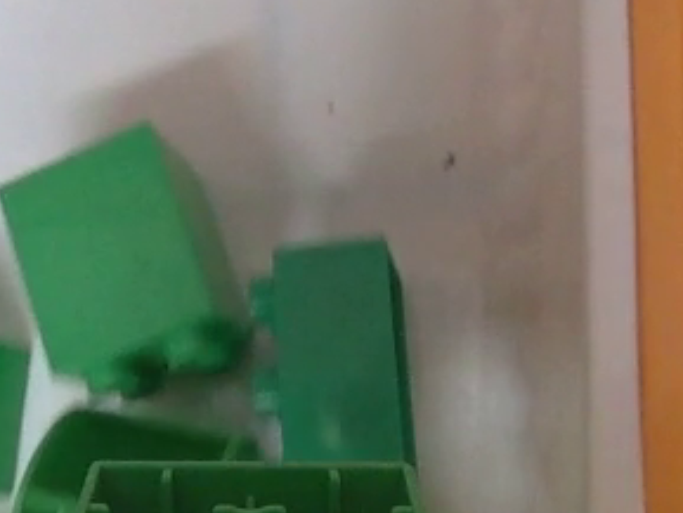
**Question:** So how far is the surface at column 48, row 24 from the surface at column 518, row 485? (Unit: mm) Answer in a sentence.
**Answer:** It's about 143mm.

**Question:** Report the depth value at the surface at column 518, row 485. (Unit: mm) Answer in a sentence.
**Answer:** It's roughly 172mm from the lens.

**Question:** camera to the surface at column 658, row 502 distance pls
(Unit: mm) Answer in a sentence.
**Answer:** Its depth is about 109mm.

